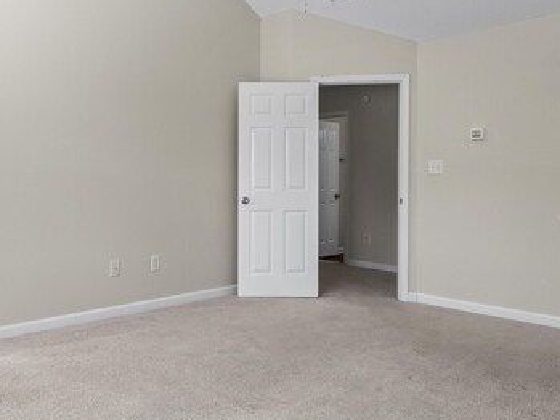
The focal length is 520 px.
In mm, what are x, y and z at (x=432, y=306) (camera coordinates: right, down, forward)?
(1267, 828, 4796)

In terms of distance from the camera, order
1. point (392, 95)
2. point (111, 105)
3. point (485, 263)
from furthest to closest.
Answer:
1. point (392, 95)
2. point (485, 263)
3. point (111, 105)

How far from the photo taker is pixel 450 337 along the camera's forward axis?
3.86 meters

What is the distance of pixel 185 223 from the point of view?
450 centimetres

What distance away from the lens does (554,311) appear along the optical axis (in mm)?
4355

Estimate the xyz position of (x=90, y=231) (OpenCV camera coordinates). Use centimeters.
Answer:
(-142, 16, 374)

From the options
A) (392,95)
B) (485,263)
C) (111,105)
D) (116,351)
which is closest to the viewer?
(116,351)

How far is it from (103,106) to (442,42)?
2.93 m

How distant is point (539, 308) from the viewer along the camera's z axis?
441 centimetres

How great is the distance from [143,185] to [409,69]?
2.57 m

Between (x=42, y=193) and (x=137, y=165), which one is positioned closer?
(x=42, y=193)

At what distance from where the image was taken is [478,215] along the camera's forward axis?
4653 millimetres

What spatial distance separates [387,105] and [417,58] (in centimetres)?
190

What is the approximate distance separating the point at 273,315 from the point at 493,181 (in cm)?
208

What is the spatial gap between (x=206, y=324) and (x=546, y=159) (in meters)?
2.86

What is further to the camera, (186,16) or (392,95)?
(392,95)

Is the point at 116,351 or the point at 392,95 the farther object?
the point at 392,95

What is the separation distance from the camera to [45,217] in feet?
11.3

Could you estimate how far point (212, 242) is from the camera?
4788mm

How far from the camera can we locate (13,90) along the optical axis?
10.6 feet

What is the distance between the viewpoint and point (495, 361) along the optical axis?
3409 mm

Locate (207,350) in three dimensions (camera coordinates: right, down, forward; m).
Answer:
(-0.47, 0.88, 3.29)

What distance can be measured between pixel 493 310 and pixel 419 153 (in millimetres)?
1429
